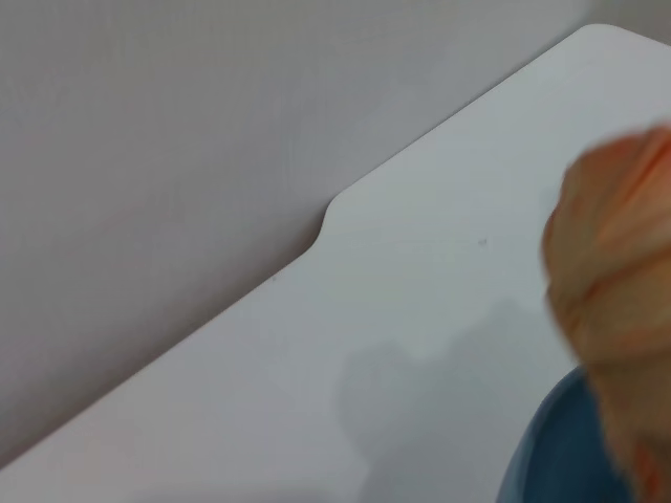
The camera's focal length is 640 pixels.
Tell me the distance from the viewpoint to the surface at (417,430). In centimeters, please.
32.6 centimeters
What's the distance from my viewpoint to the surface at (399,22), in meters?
0.392 meters
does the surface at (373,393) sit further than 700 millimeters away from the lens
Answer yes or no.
no
